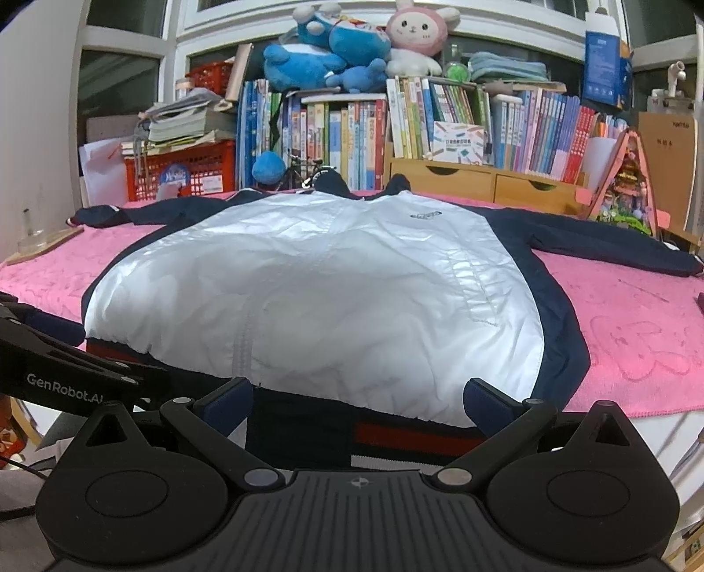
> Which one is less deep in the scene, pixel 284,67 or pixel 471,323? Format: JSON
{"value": "pixel 471,323"}
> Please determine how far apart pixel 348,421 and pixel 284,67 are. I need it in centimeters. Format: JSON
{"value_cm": 76.4}
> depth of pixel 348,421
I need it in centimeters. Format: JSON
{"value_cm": 18.6}
